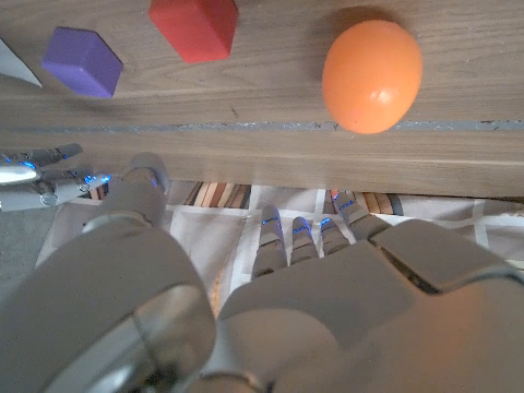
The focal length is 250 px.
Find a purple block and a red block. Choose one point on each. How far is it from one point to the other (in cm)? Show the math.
Purple block: pixel (81, 60), depth ≈ 22.0 cm
Red block: pixel (194, 22), depth ≈ 15.8 cm
Offset in the image plane ≈ 12.7 cm
Depth offset = 22.0 − 15.8 = 6.2 cm
Straight-line distance = √(offset in the image plane² + depth offset²) = √(12.7² + 6.2²) = 14.1 cm
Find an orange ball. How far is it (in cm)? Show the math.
Location: (371, 72)
Edges: (322, 76), (420, 76)
Apparent size = 420 − 322 = 98 px
True size ≈ 6.7 cm
Depth = focal length × true size / apparent size = 250 × 6.7 / 98 = 17.1 cm
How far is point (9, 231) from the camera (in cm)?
68.8
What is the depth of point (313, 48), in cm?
21.5
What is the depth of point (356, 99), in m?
0.17
